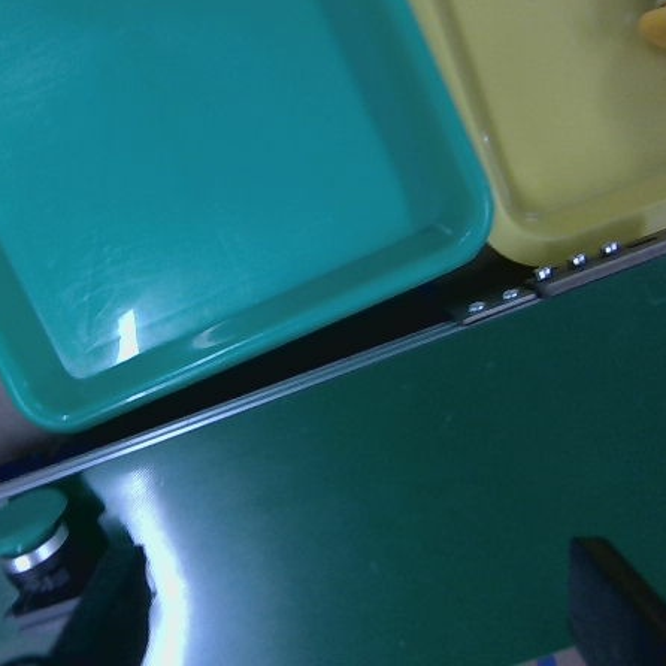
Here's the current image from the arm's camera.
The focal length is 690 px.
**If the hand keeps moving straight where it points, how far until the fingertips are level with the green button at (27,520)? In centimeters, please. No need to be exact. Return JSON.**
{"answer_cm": 13}

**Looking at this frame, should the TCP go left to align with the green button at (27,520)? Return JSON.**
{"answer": true}

